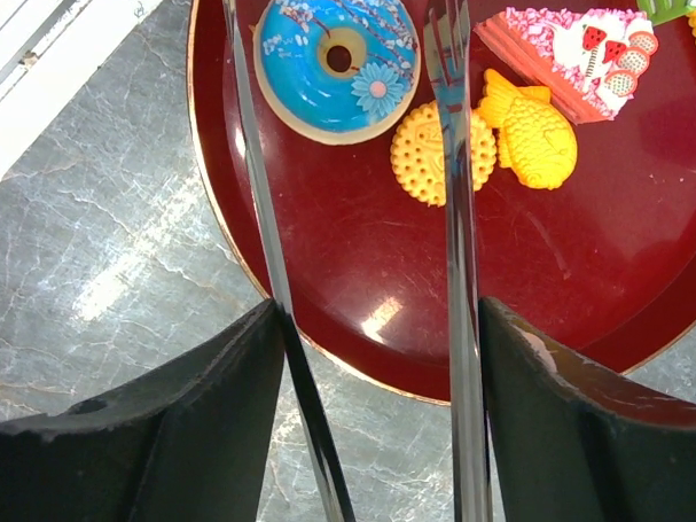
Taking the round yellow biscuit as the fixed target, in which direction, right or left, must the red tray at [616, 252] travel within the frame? left
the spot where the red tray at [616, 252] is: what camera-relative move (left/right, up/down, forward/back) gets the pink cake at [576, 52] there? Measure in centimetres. 4.7 right, 8.5 down, 6.6 forward
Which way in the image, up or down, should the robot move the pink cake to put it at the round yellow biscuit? down
